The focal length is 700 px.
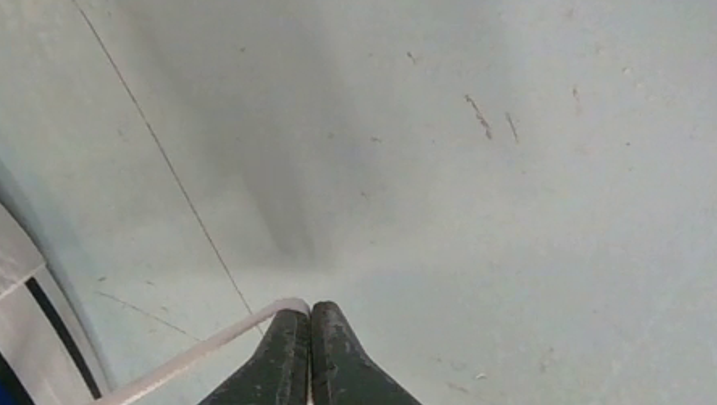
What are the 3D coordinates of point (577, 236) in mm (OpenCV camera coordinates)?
(44, 7, 145)

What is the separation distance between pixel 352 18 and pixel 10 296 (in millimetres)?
102

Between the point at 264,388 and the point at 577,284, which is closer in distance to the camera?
the point at 264,388

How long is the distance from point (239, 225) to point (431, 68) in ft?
0.184

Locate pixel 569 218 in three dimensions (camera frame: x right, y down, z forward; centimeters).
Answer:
(4.2, 0.3, 14.4)

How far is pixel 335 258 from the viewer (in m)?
0.157

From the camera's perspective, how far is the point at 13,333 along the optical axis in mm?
158

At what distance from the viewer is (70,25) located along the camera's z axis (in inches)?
6.01

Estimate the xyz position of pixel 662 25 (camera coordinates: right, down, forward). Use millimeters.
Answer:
(54, -32, 130)

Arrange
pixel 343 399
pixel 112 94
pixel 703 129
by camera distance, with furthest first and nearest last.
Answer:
pixel 112 94
pixel 703 129
pixel 343 399

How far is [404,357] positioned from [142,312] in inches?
2.64

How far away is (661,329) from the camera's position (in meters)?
0.147

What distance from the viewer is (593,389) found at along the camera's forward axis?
15.5 cm

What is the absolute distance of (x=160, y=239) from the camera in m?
0.165

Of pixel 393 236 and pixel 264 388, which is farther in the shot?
pixel 393 236

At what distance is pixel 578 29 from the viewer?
0.133 meters

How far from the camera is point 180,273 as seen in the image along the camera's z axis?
16.7cm

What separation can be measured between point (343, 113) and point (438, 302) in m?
0.047

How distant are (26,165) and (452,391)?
11.7 cm

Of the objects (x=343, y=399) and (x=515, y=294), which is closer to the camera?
(x=343, y=399)

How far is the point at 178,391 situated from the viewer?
0.178 metres

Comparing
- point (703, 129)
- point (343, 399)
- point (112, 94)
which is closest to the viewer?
point (343, 399)
